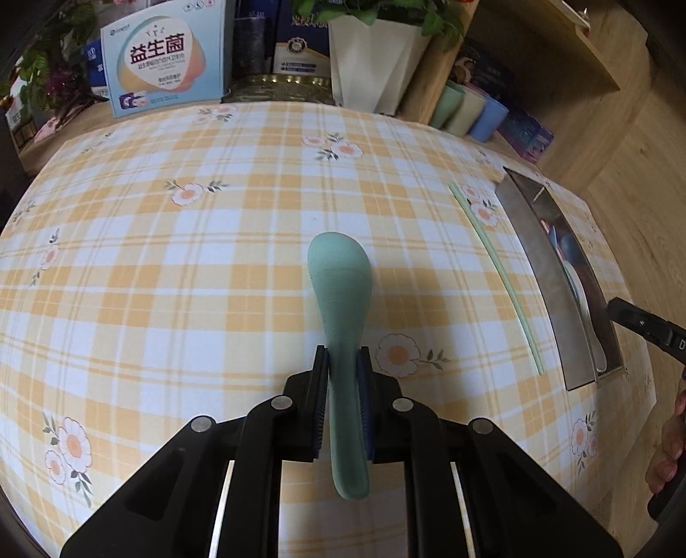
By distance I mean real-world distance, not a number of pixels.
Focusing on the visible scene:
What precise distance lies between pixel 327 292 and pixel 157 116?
0.402 m

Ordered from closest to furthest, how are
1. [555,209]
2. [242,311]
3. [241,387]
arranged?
1. [241,387]
2. [242,311]
3. [555,209]

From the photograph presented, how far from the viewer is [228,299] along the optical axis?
158 mm

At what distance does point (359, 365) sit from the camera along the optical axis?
0.364 ft

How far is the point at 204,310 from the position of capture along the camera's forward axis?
0.151m

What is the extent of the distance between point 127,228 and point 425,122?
1.452 ft

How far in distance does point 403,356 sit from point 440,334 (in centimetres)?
3.5

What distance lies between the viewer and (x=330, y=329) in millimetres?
127

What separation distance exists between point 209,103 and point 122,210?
0.301 m

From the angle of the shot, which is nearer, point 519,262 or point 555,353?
point 555,353

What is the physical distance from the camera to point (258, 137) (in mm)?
257

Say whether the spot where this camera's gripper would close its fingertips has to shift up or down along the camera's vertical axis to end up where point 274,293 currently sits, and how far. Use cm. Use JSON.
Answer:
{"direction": "up", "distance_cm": 3.0}

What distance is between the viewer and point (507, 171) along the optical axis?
0.884ft

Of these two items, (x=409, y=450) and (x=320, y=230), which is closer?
(x=409, y=450)

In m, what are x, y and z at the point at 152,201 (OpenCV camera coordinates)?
(-0.171, -0.077, 0.186)

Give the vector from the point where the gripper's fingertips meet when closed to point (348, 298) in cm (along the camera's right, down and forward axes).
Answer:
(0.4, -2.8, 0.2)

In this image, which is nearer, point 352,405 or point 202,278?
point 352,405

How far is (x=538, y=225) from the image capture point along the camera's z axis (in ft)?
0.727

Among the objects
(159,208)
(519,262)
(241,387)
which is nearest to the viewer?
(241,387)

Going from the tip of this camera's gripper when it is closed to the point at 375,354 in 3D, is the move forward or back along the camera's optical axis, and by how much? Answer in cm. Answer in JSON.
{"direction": "forward", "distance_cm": 2.9}

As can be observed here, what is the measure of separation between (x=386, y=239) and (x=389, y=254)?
0.015m

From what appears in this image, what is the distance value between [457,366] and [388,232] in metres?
0.119

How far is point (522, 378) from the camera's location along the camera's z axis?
169 millimetres

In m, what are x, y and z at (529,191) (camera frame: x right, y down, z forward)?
(0.275, -0.137, 0.294)

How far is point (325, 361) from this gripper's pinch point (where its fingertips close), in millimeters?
21

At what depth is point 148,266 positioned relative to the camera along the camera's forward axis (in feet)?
0.511

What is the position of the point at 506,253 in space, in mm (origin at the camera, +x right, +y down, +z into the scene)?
(176, -35, 240)
